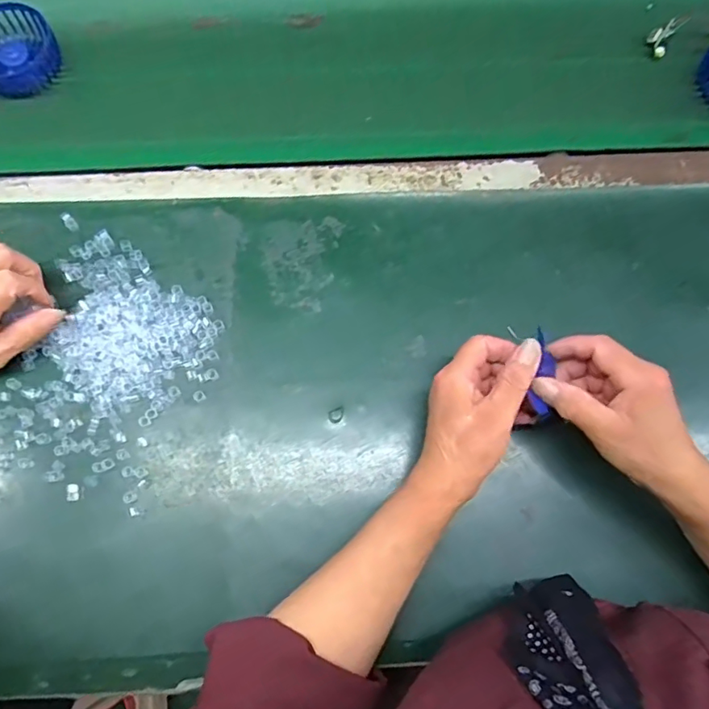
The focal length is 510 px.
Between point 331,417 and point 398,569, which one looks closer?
point 398,569

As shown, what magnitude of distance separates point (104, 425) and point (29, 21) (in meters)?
0.420

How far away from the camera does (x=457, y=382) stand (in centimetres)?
36.4

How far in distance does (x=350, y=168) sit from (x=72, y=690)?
0.497 m

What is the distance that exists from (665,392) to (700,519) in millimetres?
90

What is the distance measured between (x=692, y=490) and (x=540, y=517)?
11.2 cm

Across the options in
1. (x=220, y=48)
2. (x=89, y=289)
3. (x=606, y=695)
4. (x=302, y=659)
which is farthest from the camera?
(x=220, y=48)

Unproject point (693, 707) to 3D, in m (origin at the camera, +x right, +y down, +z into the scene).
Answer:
(0.166, 0.173, 0.240)

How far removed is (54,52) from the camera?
21.18 inches

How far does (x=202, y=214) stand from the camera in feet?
1.590

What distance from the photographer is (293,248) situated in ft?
1.569

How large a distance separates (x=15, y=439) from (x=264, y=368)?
21.4 centimetres

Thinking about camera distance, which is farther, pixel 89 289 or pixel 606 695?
pixel 89 289

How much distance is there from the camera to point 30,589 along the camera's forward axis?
0.391m

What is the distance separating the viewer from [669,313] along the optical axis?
1.527 feet

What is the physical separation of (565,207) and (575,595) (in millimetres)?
329

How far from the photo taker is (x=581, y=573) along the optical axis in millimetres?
398

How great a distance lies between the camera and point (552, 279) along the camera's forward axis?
47.1 cm

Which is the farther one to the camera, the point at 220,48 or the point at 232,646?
the point at 220,48

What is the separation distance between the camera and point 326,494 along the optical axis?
0.413 meters

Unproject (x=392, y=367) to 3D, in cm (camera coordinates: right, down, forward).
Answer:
(3.3, 1.2, 45.0)

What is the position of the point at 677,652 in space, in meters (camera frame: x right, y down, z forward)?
(0.180, 0.166, 0.276)

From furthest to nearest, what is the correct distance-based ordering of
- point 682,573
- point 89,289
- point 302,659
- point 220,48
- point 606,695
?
point 220,48 > point 89,289 > point 682,573 > point 302,659 > point 606,695
